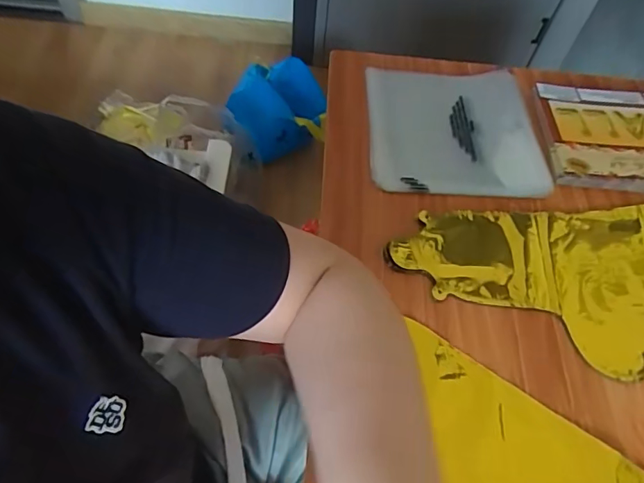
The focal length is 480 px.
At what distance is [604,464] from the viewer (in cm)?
40.2

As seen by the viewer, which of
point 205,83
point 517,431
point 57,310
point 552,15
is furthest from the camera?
point 205,83

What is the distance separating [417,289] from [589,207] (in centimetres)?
25.6

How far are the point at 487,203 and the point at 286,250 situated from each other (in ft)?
0.991

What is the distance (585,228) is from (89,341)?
20.25 inches

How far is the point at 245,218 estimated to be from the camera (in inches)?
12.82

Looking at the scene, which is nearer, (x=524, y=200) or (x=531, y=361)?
(x=531, y=361)

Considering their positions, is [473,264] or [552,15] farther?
[552,15]

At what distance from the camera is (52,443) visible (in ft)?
0.737

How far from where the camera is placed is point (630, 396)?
44.1 cm

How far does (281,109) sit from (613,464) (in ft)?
3.839

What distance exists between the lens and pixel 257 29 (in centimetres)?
173.5

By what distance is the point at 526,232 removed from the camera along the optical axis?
1.750 ft

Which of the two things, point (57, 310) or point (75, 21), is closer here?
point (57, 310)

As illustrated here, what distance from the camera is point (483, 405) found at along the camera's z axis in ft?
1.386

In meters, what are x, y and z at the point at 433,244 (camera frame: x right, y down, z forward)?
(0.117, 0.003, 0.501)

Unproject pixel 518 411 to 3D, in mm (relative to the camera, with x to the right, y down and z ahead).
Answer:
(172, 149, 419)

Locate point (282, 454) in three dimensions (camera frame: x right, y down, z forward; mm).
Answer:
(-51, 274, 617)

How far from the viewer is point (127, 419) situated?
27.7 centimetres

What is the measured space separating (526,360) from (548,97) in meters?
0.360

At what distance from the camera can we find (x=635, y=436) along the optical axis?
0.427m

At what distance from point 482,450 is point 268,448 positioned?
0.310 m

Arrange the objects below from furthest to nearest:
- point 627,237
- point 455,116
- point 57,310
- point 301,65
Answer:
point 301,65 → point 455,116 → point 627,237 → point 57,310
